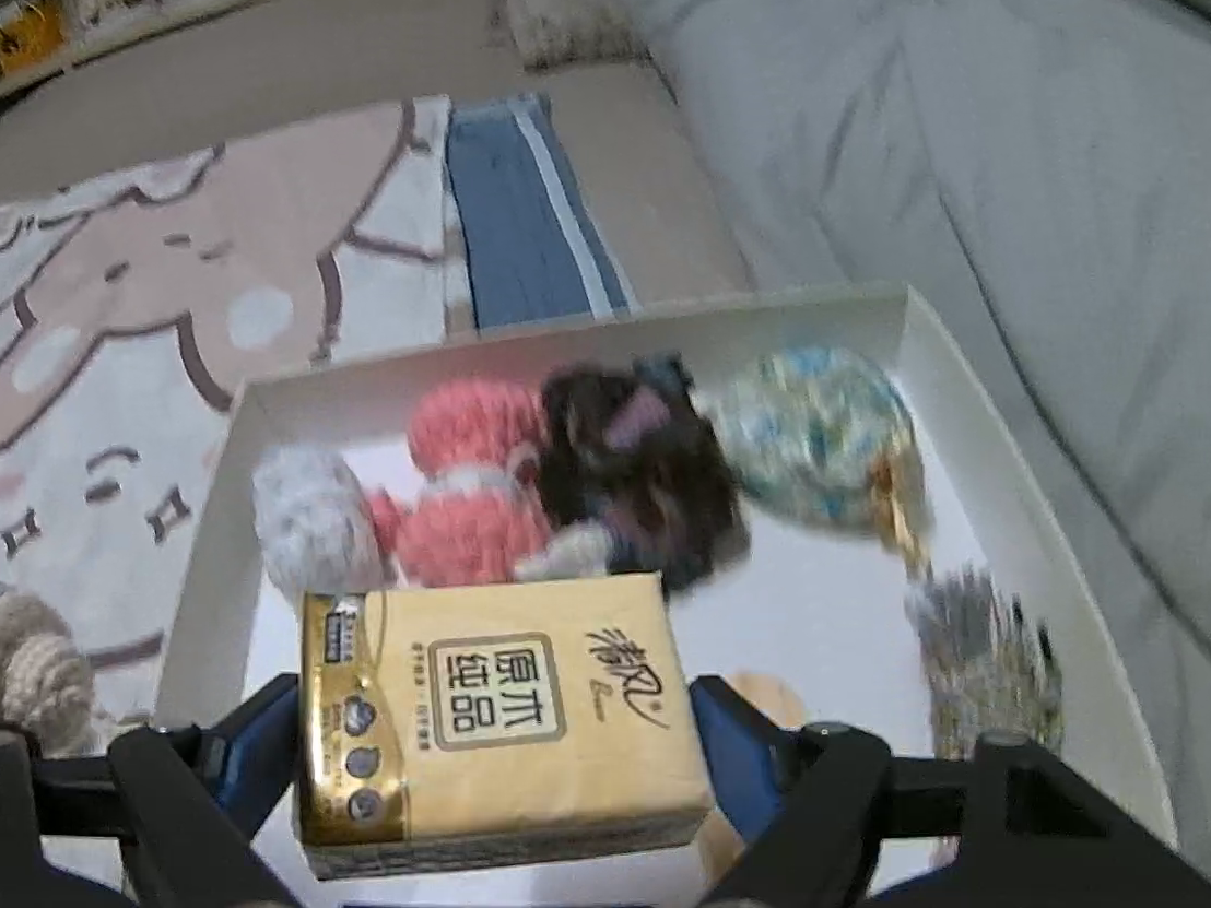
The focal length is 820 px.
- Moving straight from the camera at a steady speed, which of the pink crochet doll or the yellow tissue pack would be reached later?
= the pink crochet doll
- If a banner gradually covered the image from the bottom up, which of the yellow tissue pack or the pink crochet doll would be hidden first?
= the yellow tissue pack
